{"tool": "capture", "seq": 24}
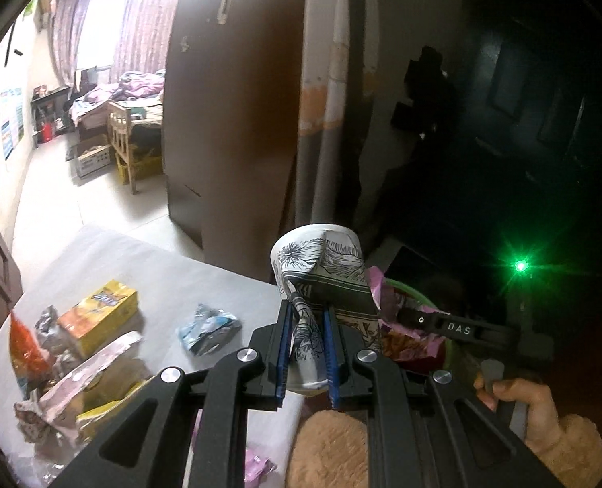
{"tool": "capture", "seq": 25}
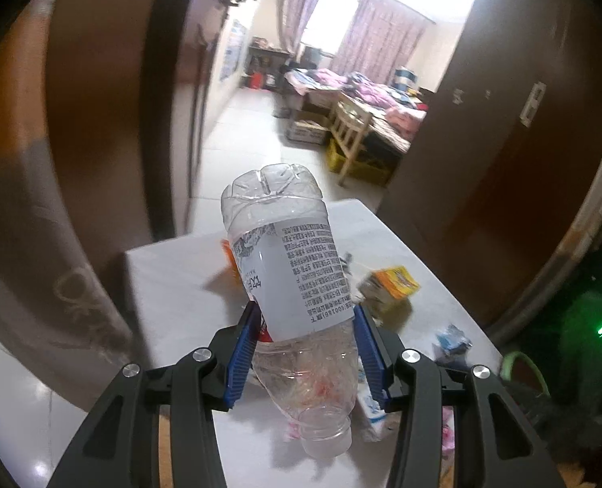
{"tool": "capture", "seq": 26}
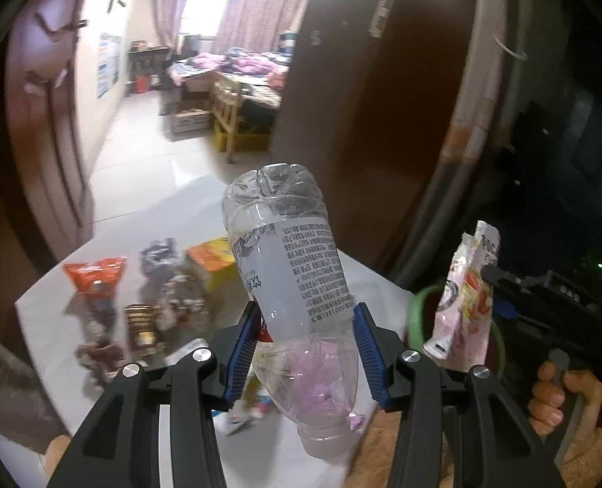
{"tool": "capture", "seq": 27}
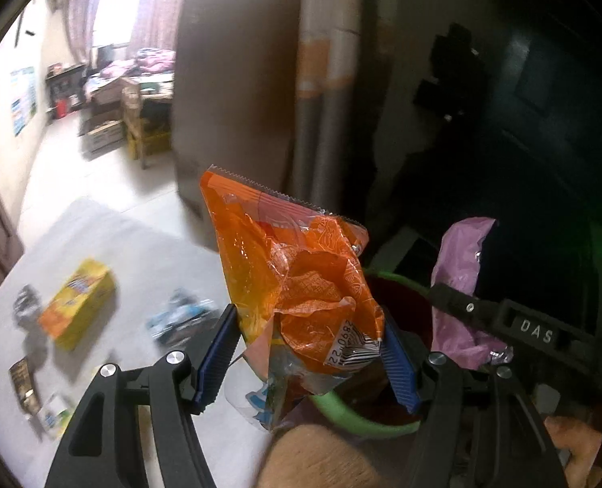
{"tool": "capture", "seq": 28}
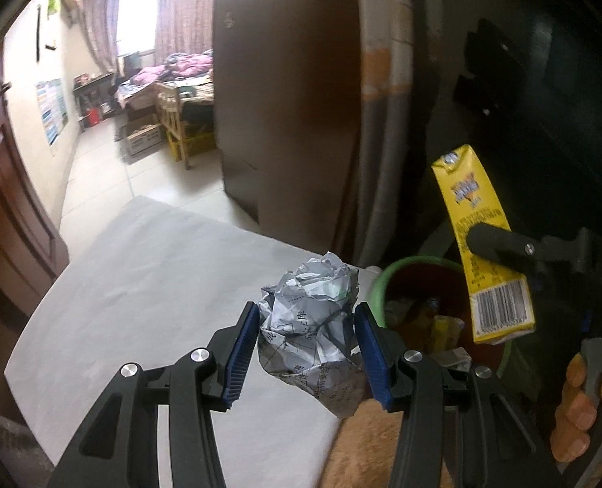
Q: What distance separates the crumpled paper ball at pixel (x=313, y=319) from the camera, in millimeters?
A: Around 105 mm.
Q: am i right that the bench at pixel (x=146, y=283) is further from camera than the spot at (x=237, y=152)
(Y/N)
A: N.
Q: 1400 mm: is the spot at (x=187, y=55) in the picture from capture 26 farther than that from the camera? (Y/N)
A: Y.
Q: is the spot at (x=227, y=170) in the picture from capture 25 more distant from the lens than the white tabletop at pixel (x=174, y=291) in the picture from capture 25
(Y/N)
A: Y.
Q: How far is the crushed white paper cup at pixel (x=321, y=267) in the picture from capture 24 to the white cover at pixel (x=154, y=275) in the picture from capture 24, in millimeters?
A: 362 mm
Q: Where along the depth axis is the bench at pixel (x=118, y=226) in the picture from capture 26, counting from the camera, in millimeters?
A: That's 387 mm.
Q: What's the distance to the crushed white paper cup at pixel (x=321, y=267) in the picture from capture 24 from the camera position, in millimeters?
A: Depth: 119 mm.
